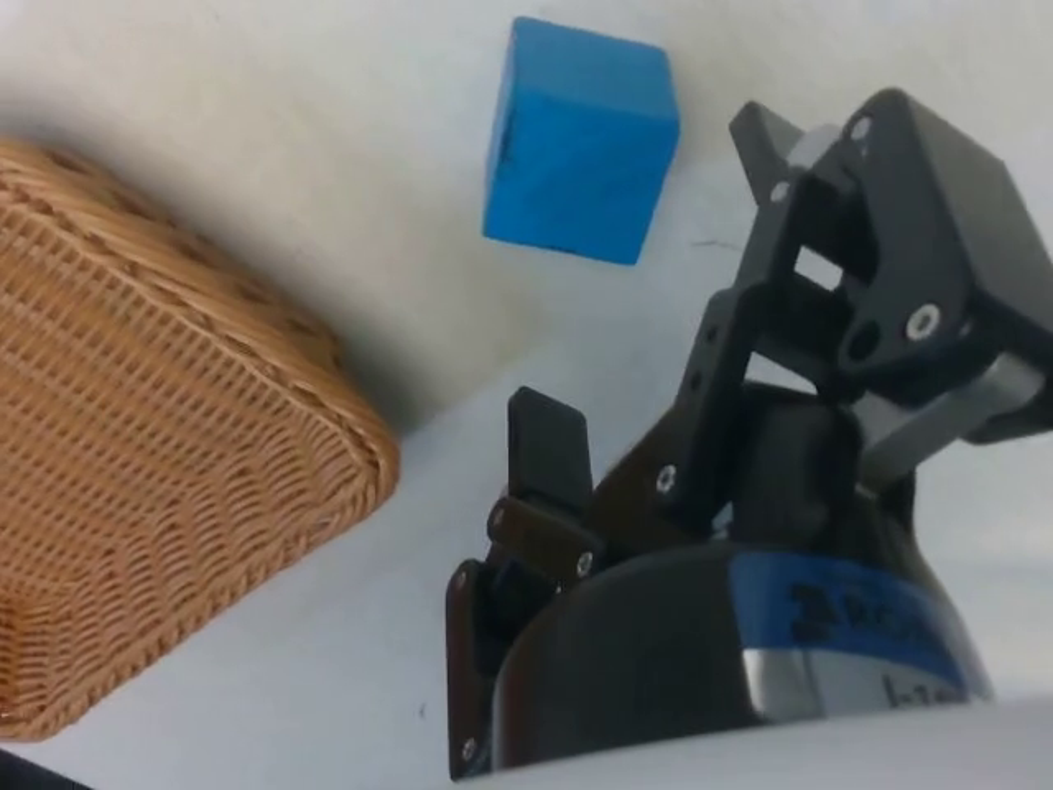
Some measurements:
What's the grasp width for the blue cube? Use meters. 0.051 m.
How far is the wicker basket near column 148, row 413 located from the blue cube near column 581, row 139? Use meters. 0.218 m.
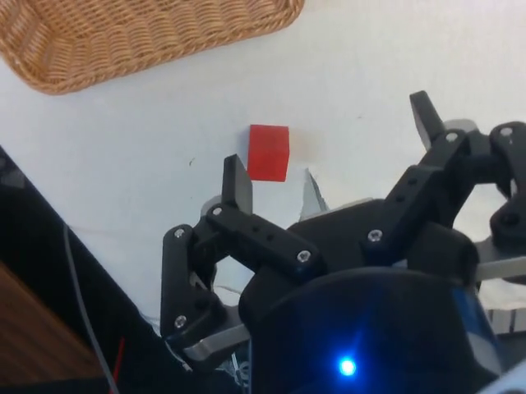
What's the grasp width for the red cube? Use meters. 0.048 m.
